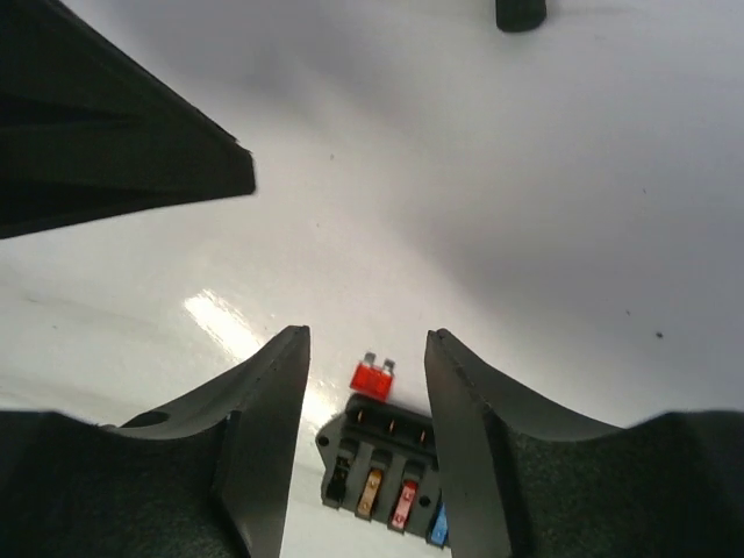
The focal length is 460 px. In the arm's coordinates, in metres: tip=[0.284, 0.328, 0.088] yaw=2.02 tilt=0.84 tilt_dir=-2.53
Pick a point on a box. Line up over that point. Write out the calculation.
Box: pixel (388, 458)
Going straight down, the gripper lands at: (392, 311)
Offset right in the picture ≈ 0.003 m
Offset up in the picture ≈ -0.061 m
Picture right, in the arm's axes = (cos(yaw), sin(yaw)) = (cos(2.02), sin(2.02)) = (-0.434, 0.901)
Picture up, in the arm's axes = (-sin(yaw), cos(yaw)) = (-0.901, -0.434)
Move = offset right × picture right + offset up × picture up = 0.003 × (-0.434, 0.901) + (-0.061) × (-0.901, -0.434) = (0.054, 0.029) m
Goal = tip + move = (0.284, 0.328) + (0.054, 0.029) = (0.338, 0.357) m
Length of the move = √(0.054² + 0.029²) = 0.061 m
Lined up to begin with (within 0.02 m)? 0.061 ≥ 0.02, so no
